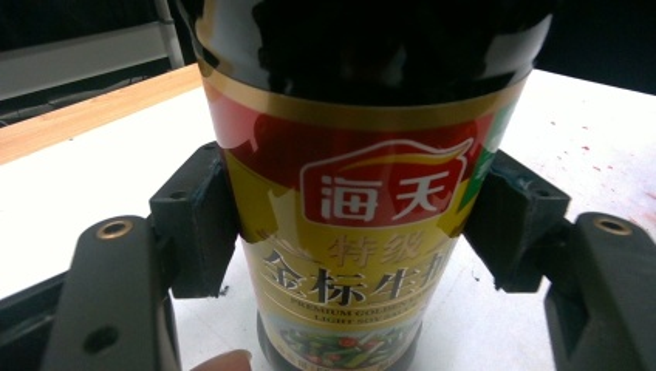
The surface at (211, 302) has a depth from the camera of 16.3 cm.
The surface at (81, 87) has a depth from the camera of 144.6 cm.
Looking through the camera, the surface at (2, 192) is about 21.6 cm away.
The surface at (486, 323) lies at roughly 15.8 cm from the camera.
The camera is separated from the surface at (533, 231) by 7.2 cm.
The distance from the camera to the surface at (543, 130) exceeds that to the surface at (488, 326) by 13.3 cm.
